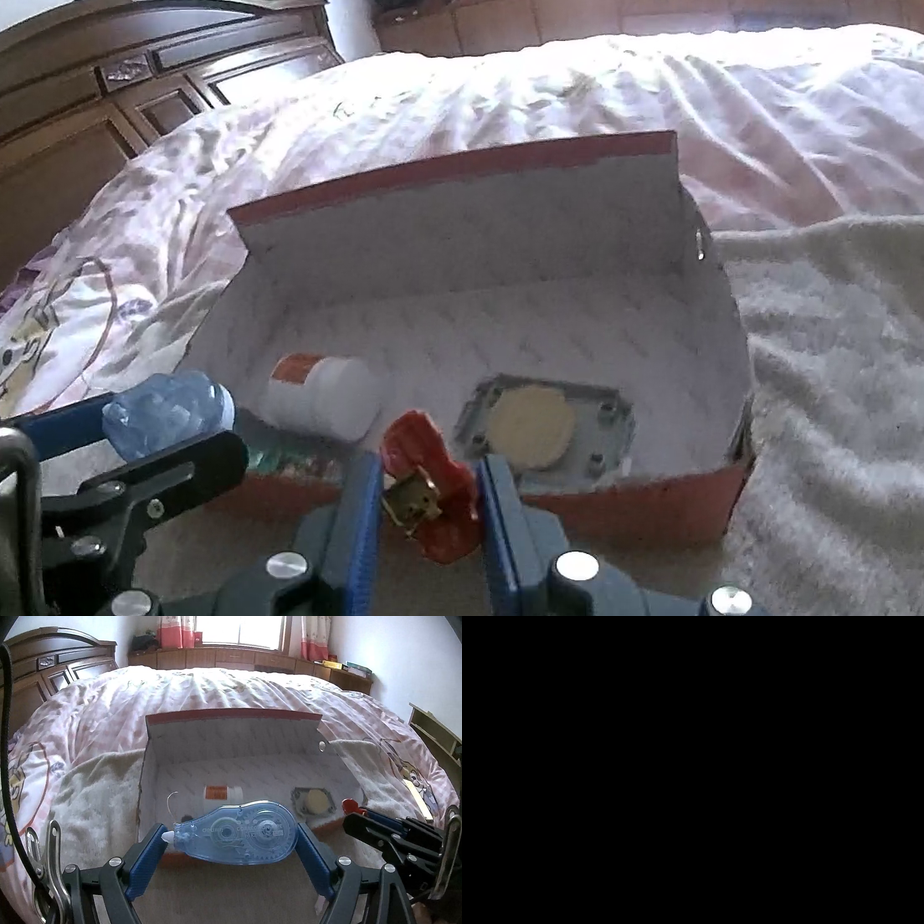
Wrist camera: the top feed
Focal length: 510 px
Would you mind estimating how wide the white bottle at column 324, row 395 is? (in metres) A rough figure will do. About 0.04 m across.
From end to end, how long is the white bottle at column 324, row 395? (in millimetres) Roughly 58 mm.
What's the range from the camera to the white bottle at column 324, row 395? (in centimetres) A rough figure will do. Approximately 23 cm.
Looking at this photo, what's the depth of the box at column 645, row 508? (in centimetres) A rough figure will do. I'd say 15 cm.
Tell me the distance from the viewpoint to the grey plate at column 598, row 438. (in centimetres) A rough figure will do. Maybe 18 cm.
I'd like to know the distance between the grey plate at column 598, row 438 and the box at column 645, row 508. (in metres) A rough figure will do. Roughly 0.04 m in a straight line.
